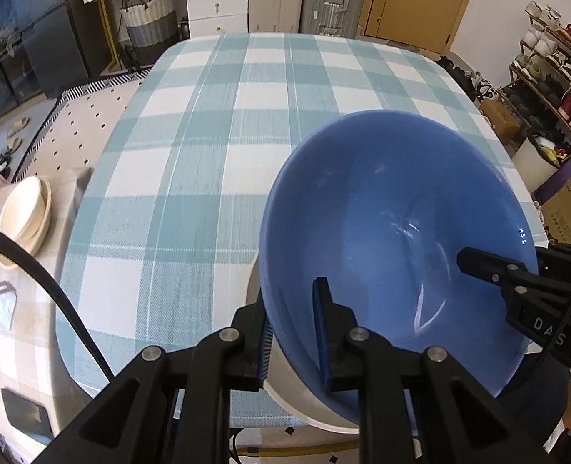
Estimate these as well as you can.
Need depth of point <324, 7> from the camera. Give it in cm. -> 112.8 cm
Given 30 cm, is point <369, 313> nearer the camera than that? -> yes
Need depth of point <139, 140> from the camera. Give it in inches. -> 12.2 in
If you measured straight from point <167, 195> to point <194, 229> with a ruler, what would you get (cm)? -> 5.9 cm
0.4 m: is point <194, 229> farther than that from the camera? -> no
